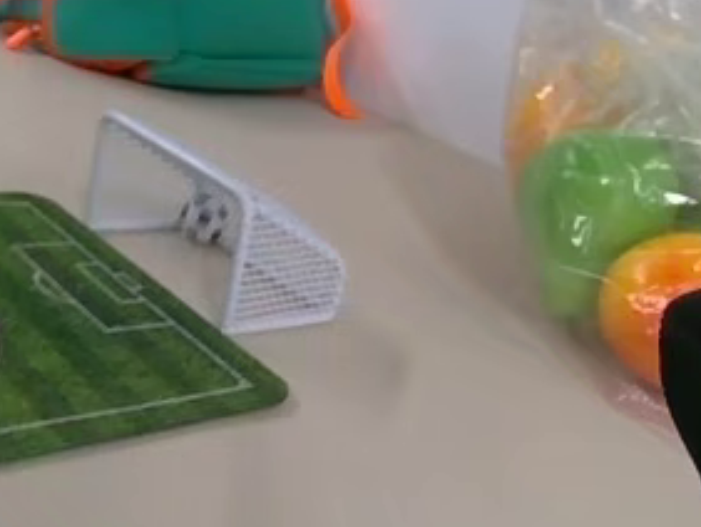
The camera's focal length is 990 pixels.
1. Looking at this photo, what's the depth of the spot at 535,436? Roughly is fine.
About 0.36 metres from the camera.
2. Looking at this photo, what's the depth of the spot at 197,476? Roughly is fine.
About 0.28 metres from the camera.
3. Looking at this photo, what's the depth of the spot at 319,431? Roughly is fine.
About 0.33 metres from the camera.
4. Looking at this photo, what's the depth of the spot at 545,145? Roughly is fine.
About 0.49 metres from the camera.
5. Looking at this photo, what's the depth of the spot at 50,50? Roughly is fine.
About 0.78 metres from the camera.
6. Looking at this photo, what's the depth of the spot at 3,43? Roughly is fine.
About 0.79 metres from the camera.
